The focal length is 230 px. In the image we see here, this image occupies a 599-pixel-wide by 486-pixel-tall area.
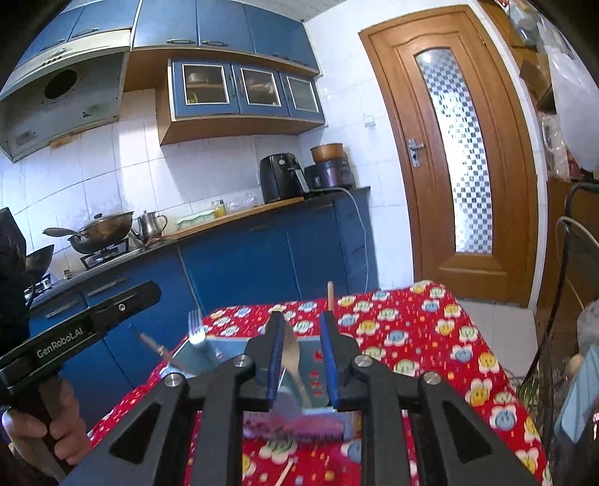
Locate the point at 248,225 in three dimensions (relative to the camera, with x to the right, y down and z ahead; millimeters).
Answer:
(-203, -135, 876)

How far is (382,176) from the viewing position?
1.374 metres

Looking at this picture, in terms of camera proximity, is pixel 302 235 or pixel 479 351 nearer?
pixel 479 351

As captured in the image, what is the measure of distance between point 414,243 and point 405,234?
0.091 metres

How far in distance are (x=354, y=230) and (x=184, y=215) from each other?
1013 mm

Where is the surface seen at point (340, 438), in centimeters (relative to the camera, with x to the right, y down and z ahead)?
(4.2, 18.8, 18.5)

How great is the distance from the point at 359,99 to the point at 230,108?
2.825 ft

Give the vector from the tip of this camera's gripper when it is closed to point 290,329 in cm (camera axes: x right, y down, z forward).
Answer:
(-1.0, 2.9, 7.9)

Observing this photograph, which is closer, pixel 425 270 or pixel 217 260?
pixel 217 260

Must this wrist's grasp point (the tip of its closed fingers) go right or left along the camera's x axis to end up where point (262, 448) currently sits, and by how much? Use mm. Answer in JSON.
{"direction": "left", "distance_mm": 43}

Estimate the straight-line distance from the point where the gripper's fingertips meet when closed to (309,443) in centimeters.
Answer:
17.2

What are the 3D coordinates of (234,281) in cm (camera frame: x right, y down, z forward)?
(-25.0, 8.3, 85.4)

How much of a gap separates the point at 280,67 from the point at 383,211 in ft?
3.973

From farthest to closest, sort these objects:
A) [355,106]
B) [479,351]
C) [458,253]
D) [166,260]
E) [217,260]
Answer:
[355,106]
[458,253]
[217,260]
[166,260]
[479,351]

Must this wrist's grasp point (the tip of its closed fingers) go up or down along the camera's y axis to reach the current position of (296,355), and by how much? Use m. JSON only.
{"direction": "down", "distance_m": 0.055}

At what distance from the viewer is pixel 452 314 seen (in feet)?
1.088

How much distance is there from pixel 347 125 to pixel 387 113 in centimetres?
30.9

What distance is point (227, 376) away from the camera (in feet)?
0.225

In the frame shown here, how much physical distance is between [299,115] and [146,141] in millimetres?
955

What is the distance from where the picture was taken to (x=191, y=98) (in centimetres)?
80.9

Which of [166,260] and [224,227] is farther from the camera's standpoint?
[224,227]

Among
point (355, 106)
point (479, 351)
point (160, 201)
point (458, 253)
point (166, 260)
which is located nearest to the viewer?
point (479, 351)

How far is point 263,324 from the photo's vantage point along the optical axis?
0.462m

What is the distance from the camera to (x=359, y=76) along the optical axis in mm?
1152

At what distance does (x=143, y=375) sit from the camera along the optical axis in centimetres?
59.5

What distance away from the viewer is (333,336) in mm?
98

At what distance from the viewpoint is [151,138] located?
3.122 ft
